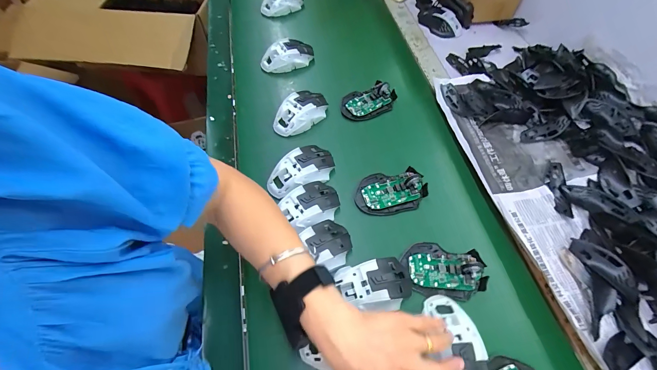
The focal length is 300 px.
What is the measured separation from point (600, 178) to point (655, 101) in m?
0.173

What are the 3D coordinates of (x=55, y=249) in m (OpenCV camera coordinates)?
(-0.164, 0.039, 0.180)

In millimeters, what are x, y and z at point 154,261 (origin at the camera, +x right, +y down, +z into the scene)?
(-146, 64, 251)

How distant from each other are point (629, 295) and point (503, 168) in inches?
9.28

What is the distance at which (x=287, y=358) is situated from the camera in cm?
41.3

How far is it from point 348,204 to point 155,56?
1.020 m

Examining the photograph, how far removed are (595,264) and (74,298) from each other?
587 millimetres

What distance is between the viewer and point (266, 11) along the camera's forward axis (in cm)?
77.9

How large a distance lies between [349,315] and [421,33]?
70.1cm

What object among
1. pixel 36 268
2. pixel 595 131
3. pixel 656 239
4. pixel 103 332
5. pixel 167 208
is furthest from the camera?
pixel 595 131

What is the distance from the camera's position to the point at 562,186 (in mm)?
483

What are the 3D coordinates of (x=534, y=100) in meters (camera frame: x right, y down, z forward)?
(0.409, -0.168, 0.594)

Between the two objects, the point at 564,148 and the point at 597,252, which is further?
the point at 564,148

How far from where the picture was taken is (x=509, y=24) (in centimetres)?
75.8

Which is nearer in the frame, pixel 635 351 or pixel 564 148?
pixel 635 351

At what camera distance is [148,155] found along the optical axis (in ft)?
0.765

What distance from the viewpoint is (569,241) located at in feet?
1.473

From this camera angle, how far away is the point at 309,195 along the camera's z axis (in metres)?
0.445

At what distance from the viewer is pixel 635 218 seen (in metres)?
0.426

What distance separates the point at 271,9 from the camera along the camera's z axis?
77.6 cm

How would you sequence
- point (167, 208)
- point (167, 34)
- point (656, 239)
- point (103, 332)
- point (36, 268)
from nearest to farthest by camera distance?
point (36, 268), point (103, 332), point (167, 208), point (656, 239), point (167, 34)

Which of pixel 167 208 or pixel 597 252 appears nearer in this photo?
pixel 167 208

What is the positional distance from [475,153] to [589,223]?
19.7cm
